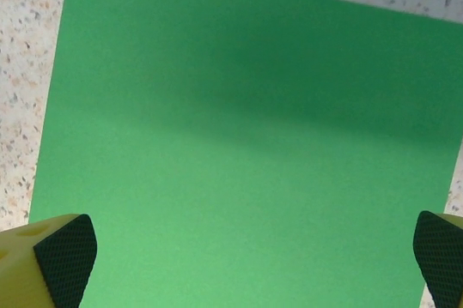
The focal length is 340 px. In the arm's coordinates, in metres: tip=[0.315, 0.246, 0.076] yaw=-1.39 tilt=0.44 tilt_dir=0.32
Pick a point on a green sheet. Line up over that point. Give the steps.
Green sheet: pixel (253, 141)
Spot straight below the gripper: (263, 176)
Offset right in the image: about -0.005 m
Offset up in the image: about 0.017 m
Image right, in the arm's axes = (cos(yaw), sin(yaw)) = (cos(-1.39), sin(-1.39)) = (0.180, -0.984)
Image up, in the arm's axes = (-sin(yaw), cos(yaw)) = (0.984, 0.180)
Move = offset right * image right + offset up * image up = -0.005 * (0.180, -0.984) + 0.017 * (0.984, 0.180) = (0.016, 0.008) m
Target = tip + move = (0.315, 0.246) + (0.016, 0.008) = (0.331, 0.254) m
Distance to move = sqrt(0.016^2 + 0.008^2) = 0.018 m
Lined up already (within 0.02 m)? 0.018 < 0.02, so yes
